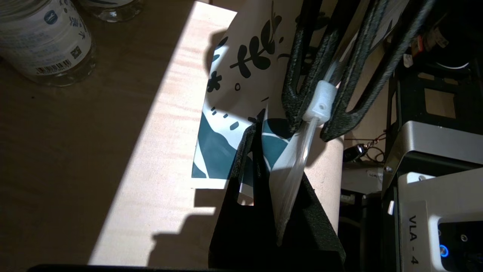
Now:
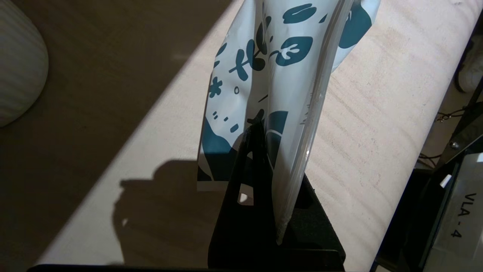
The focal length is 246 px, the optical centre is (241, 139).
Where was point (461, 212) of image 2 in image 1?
[411, 237]
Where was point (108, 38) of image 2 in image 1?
[18, 240]
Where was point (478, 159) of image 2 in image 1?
[408, 180]
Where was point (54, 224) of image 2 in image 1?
out of view
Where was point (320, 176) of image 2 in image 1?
out of view
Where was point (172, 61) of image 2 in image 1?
[84, 237]
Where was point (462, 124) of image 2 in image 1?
[388, 147]
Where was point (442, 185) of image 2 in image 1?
[389, 212]
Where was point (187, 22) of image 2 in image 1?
[91, 194]
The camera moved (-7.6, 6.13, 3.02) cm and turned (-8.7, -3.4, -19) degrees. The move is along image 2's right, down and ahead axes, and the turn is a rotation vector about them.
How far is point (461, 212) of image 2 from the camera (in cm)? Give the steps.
Same point in image 1: (411, 237)
Lens distortion: small
Without the rotation = (411, 237) rotated by (8.7, 3.4, 19) degrees = (387, 249)
Shift in x = 387 - 461 = -74 px
Pixels from centre = 387 - 241 = 146 px
Depth = (focal length · move right - pixels from centre · move ahead) / shift = (246 · (-7.6) - 146 · 3.02) / (-74) = (-1869.6 - 440.92) / (-74) = -2310.52 / (-74) = 31.2 cm
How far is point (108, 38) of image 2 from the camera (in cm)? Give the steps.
Same point in image 1: (18, 240)
Lens distortion: small
Without the rotation = (18, 240) rotated by (8.7, 3.4, 19) degrees = (35, 127)
Shift in y = 127 - 38 = 89 px
Pixels from centre = 127 - 139 = -12 px
Depth = (focal length · move down - pixels from centre · move ahead) / shift = (246 · 6.13 - (-12) · 3.02) / 89 = (1507.98 - (-36.24)) / 89 = 1544.22 / 89 = 17.4 cm
